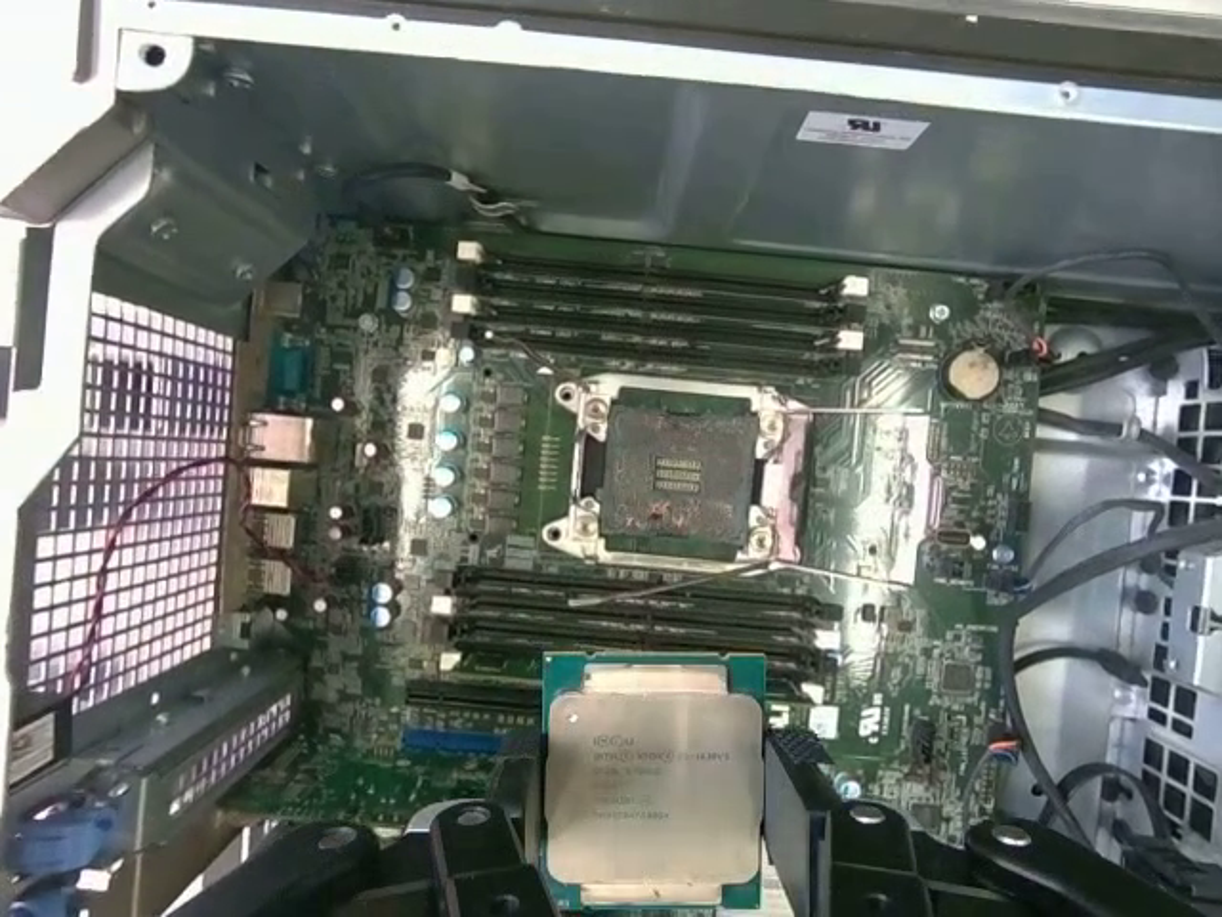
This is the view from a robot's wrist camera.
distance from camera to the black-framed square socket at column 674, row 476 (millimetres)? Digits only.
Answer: 302
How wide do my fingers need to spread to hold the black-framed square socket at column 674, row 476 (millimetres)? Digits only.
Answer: 91
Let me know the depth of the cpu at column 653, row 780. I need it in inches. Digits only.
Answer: 5.9
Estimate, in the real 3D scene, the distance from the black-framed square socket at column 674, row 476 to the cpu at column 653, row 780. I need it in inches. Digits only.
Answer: 6.5
